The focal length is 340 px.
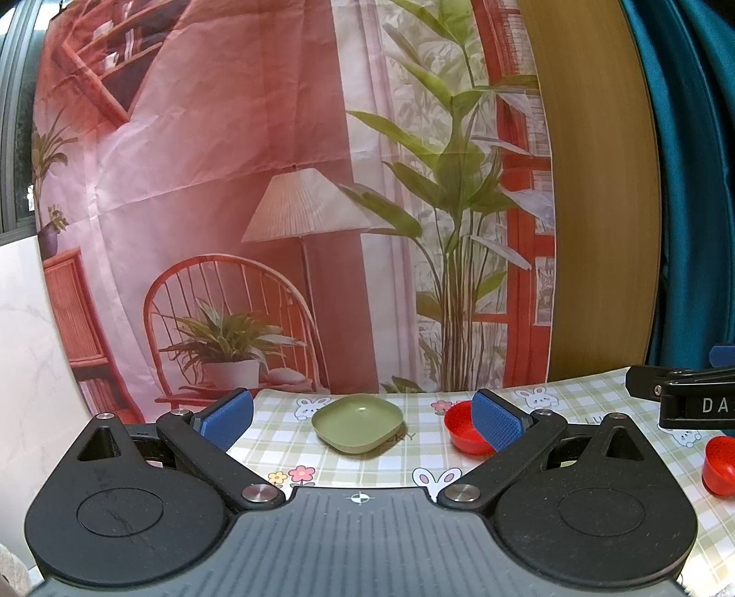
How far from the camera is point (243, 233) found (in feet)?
1.934

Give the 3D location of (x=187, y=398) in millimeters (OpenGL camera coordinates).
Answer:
(-435, -231, -733)

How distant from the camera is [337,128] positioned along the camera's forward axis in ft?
1.741

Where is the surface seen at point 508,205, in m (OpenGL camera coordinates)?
(0.258, 0.179, -0.570)

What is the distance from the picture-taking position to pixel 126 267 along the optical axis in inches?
23.79

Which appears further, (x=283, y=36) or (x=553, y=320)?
(x=553, y=320)

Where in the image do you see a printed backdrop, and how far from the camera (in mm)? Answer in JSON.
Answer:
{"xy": [276, 184], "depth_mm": 560}

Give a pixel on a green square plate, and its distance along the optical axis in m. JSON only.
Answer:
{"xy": [357, 424], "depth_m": 0.580}

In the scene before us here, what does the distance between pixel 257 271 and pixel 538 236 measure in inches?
20.98

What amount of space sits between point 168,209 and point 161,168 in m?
0.083

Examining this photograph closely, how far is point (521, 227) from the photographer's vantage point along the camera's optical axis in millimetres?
581

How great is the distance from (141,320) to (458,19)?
2.953 feet

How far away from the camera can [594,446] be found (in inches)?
2.61

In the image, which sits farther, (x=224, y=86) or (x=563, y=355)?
(x=563, y=355)

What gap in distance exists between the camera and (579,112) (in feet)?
1.606

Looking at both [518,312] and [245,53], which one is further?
[518,312]

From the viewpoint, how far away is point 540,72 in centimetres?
47.6

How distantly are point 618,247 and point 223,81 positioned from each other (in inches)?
33.02

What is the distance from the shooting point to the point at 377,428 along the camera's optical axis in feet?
1.822

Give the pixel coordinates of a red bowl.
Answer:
(466, 428)
